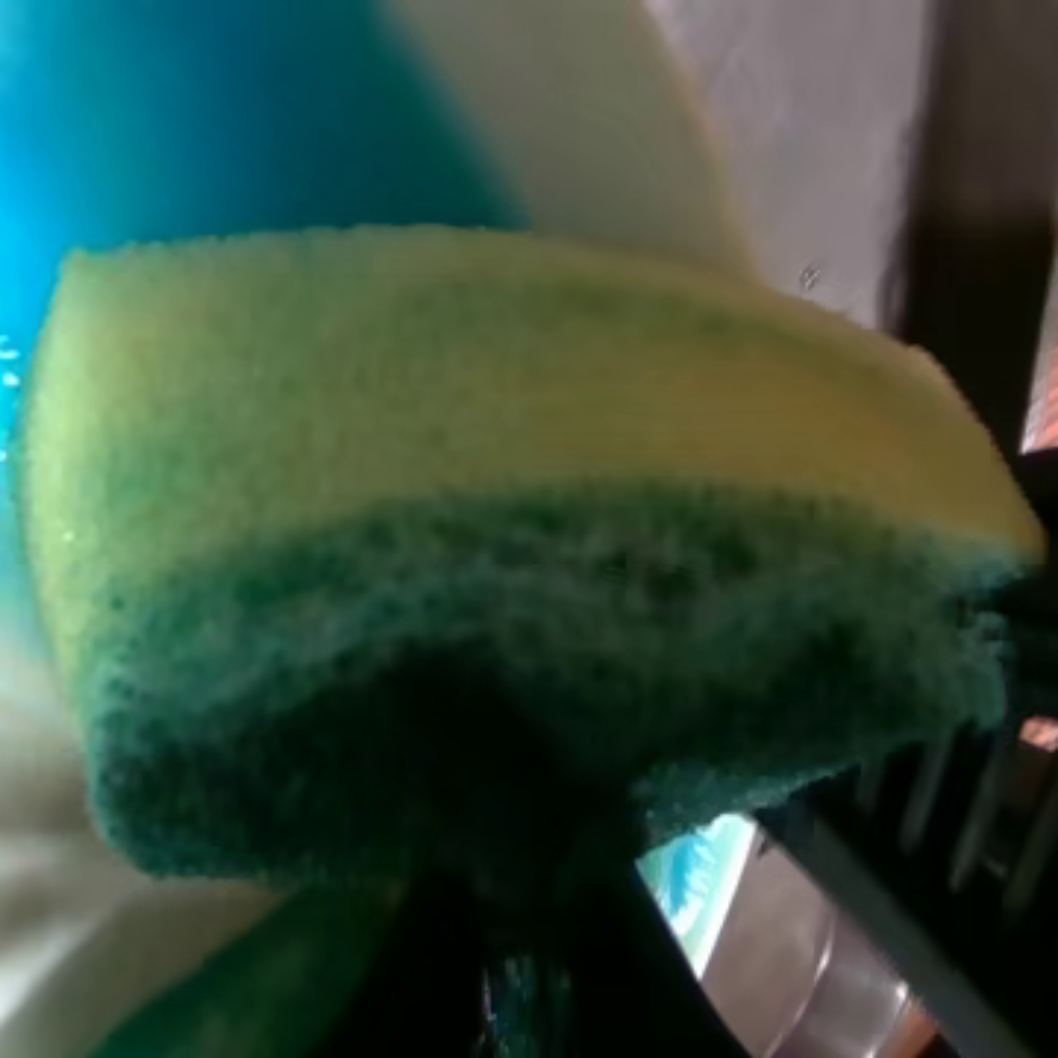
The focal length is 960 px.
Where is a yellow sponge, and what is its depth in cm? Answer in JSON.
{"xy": [506, 530], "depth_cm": 6.2}
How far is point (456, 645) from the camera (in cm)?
6.7
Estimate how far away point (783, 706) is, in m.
0.074
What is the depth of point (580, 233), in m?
0.092
